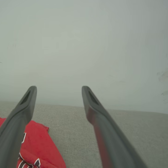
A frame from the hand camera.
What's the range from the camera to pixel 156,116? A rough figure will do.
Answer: Approximately 46 cm
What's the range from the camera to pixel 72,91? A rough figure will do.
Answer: Approximately 61 cm
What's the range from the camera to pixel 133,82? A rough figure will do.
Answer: Approximately 60 cm
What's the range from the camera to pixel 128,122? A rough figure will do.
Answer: Approximately 40 cm
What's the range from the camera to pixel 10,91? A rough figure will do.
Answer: Approximately 61 cm
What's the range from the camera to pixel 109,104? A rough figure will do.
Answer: Approximately 64 cm
